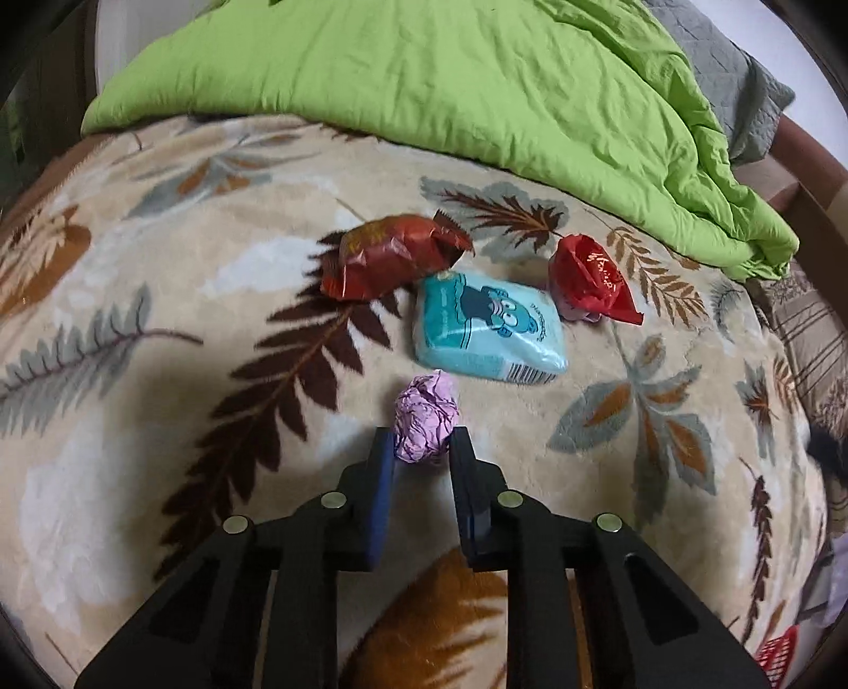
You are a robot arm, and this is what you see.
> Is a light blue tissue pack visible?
Yes.
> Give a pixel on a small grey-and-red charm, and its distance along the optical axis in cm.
Not visible.
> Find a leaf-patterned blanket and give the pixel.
(186, 329)
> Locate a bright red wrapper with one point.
(591, 279)
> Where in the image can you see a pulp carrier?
No pulp carrier visible.
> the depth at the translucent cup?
No translucent cup in view.
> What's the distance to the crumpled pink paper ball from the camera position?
Approx. 11.7 centimeters.
